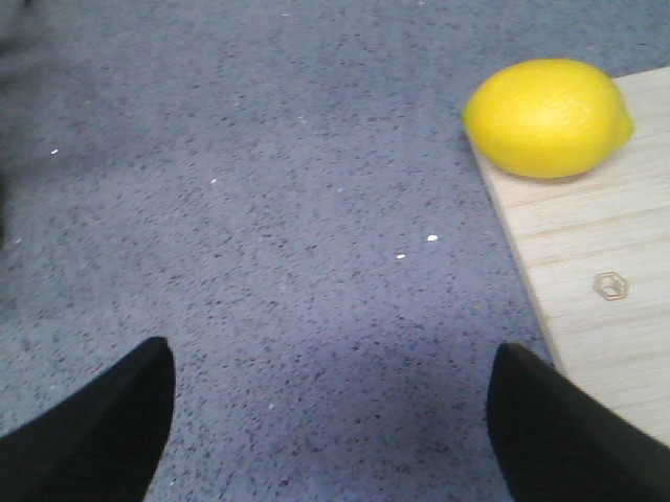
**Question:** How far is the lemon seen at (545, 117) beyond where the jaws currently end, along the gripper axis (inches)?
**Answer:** Around 6.9in

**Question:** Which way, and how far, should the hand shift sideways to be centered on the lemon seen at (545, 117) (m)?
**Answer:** Right: 0.113m

